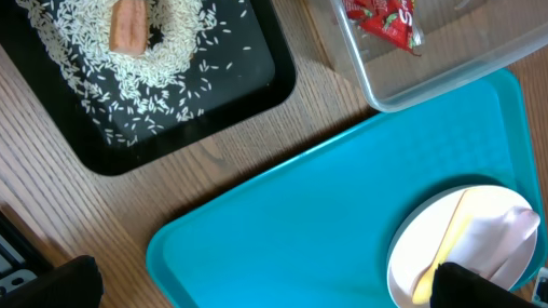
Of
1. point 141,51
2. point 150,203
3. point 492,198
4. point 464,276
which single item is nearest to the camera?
point 464,276

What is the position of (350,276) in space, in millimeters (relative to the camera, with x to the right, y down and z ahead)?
(88, 142, 410)

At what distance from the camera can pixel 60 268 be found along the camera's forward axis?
8.1cm

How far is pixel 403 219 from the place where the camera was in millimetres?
395

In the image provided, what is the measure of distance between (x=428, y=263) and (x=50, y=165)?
0.418m

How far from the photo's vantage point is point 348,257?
400mm

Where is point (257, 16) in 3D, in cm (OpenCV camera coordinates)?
(-1.4, -11.4, 29.1)

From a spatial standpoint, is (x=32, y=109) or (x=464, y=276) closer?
(x=464, y=276)

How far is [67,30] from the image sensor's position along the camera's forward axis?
270mm

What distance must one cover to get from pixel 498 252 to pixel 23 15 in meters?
0.544

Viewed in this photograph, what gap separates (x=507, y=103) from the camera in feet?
1.175

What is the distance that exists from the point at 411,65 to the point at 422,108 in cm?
4.5

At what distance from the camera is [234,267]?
0.379 m

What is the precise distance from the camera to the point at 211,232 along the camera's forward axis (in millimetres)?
359

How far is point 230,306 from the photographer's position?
397mm

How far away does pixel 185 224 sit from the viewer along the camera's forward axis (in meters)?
0.351

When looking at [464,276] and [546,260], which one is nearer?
[464,276]

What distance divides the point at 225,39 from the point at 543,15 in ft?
0.804

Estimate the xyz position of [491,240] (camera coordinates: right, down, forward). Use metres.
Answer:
(0.261, 0.104, 0.423)

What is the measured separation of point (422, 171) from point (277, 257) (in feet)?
0.594

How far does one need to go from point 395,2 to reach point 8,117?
32.2cm

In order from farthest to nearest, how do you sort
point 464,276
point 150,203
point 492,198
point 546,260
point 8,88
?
point 546,260 > point 492,198 > point 150,203 > point 8,88 > point 464,276

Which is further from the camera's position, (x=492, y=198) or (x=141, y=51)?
(x=492, y=198)
